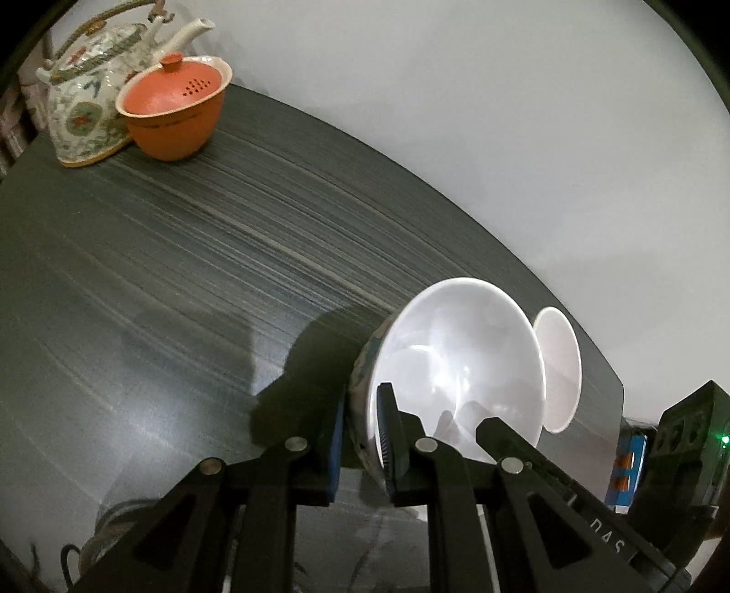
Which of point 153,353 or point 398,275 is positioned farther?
point 398,275

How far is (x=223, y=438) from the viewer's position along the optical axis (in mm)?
123

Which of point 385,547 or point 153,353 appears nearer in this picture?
point 153,353

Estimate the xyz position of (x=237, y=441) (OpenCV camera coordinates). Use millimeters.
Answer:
(-63, 64, 125)

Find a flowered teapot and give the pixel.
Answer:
[87, 114]

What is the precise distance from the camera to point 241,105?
0.17m

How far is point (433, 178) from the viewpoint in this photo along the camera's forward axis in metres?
0.21

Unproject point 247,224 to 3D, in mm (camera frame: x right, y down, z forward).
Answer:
(-67, -54, 153)

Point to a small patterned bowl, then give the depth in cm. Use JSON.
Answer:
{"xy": [456, 365], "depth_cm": 17.3}

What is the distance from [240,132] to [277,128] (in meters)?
0.03

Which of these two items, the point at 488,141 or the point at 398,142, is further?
the point at 398,142

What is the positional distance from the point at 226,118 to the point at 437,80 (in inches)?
6.10

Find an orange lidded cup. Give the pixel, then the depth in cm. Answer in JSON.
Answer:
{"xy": [174, 114], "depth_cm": 9.5}

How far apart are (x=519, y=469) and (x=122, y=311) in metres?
0.18

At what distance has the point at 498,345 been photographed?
0.16m

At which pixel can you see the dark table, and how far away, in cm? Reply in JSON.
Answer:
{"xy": [183, 274], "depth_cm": 13.1}

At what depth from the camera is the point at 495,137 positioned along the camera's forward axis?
15.4 cm

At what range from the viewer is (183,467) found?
10.9cm

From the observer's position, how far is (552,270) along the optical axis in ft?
0.82

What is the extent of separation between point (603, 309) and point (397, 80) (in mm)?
346

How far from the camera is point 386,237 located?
0.19 meters
